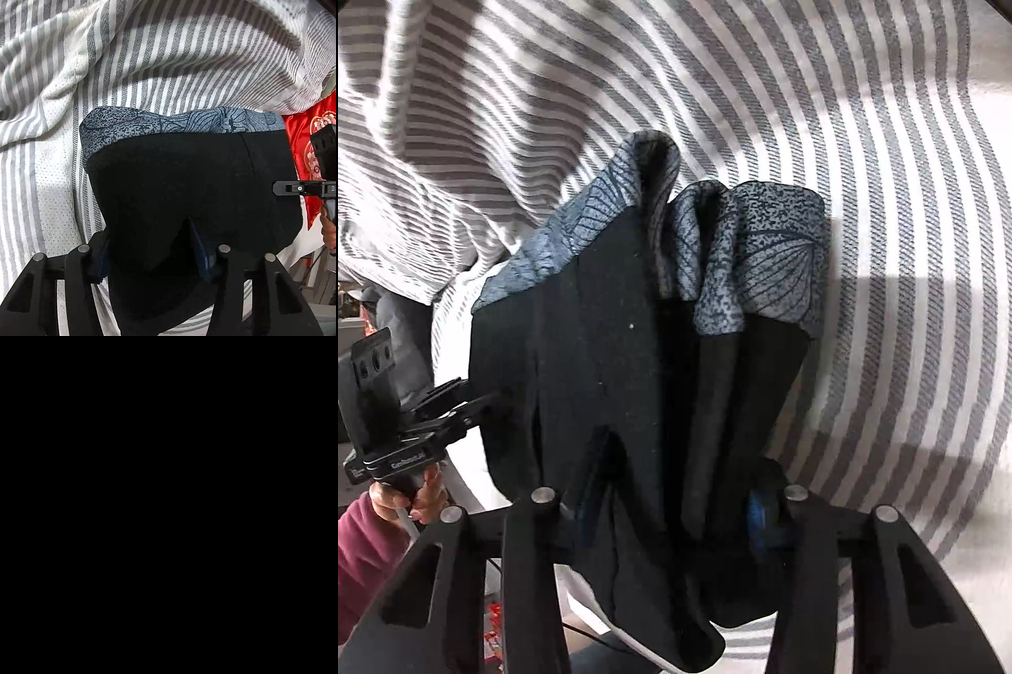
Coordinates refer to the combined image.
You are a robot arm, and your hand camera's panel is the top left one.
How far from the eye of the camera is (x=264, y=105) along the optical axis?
331mm

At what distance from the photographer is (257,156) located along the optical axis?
0.157 m

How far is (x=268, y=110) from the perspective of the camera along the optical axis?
1.197 feet

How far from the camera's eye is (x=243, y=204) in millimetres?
134

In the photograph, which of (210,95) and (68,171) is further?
(210,95)

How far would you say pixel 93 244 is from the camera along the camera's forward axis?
7.3 cm

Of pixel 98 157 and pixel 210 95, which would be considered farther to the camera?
pixel 210 95

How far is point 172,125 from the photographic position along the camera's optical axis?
0.138m

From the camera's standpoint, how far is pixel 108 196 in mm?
101

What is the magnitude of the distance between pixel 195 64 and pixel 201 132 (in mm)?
106

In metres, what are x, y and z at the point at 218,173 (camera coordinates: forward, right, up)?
(0.133, 0.043, -0.005)

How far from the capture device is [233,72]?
0.201 m

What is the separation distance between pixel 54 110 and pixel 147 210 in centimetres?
15.0

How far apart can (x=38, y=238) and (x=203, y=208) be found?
0.168 metres

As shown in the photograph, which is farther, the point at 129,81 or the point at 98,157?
the point at 129,81

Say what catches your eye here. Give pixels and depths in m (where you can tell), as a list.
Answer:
- grey patterned waistband [191,124]: 0.146 m
- grey-and-white striped bed cover [10,181]

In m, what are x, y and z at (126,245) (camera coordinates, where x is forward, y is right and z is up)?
(0.094, -0.027, -0.051)

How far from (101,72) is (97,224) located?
0.571 feet
